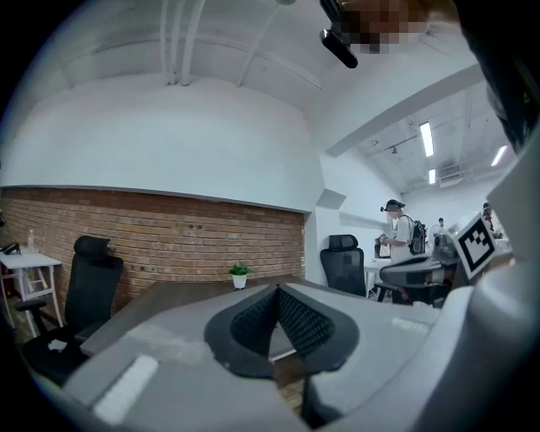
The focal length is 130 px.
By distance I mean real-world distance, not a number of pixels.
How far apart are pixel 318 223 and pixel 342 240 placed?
30.4cm

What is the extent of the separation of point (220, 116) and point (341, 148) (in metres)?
1.329

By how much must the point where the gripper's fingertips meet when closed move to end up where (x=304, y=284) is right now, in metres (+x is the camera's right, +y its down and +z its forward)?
(0.241, 0.470, 0.787)

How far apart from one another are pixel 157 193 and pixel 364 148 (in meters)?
3.620

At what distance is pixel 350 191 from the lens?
5.823 feet

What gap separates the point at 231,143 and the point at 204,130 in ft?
0.932

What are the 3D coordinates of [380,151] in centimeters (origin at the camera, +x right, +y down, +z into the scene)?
(255.1, -153.9, 222.9)

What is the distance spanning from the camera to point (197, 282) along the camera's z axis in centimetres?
83.3

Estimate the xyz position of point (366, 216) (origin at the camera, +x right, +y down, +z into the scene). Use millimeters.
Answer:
(1637, -11, 1900)

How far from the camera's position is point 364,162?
2.450 m

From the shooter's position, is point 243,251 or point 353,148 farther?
point 353,148

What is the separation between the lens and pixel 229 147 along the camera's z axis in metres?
1.018

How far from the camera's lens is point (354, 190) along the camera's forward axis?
73.32 inches

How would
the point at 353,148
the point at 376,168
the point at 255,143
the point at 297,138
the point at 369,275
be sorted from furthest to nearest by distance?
the point at 376,168 > the point at 353,148 > the point at 369,275 > the point at 297,138 > the point at 255,143

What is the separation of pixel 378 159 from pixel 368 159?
0.305 m

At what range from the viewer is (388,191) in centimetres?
302.8

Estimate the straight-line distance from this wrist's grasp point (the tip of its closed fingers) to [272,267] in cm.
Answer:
111.6

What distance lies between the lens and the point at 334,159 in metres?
1.379

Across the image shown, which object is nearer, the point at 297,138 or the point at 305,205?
the point at 305,205

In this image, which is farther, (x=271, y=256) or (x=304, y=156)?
(x=304, y=156)

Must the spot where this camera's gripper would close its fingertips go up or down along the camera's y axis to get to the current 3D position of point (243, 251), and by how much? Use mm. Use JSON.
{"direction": "down", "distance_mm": 245}

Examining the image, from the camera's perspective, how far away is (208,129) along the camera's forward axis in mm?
956

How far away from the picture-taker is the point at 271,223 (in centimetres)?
122.2

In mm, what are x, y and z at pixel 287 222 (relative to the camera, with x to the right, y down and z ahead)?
(161, 55, 1309)

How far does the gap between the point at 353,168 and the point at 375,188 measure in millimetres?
970

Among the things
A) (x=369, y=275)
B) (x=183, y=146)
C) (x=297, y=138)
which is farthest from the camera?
(x=369, y=275)

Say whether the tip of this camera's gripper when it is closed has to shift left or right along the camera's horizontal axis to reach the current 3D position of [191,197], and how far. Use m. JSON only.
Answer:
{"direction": "left", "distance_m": 0.623}
